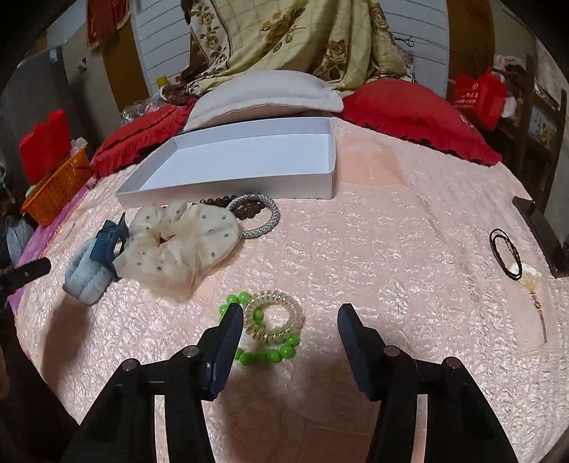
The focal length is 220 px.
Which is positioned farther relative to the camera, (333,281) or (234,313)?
(333,281)

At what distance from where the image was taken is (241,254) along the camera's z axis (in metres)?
0.198

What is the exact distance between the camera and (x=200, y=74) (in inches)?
29.85

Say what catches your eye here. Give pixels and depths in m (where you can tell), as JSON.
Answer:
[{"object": "dark stand", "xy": [541, 232]}, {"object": "green bead bracelet", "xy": [267, 353]}, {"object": "cream dotted scrunchie", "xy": [178, 246], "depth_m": 0.171}, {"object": "white pillow", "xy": [263, 93], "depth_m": 0.383}, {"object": "empty white box", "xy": [242, 157], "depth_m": 0.322}, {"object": "gold spiral hair tie", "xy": [276, 317]}]

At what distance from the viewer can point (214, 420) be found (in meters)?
0.108

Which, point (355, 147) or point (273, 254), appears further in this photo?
point (355, 147)

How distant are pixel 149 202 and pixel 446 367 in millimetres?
358

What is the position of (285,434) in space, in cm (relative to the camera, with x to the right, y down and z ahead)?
(0.0, 11.1, 10.1)

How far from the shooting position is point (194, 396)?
0.179ft

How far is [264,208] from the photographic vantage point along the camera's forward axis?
0.774ft

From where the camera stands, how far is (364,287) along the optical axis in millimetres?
161

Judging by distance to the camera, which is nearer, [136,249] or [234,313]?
[234,313]

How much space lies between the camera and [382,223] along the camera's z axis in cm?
20.1

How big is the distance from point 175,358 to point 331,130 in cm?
35.1

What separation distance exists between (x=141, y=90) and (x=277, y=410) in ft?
5.449

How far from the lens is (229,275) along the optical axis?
184 millimetres

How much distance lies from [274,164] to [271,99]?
21.9 cm

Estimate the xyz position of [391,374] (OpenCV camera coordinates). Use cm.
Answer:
(3.7, 4.3, 6.3)
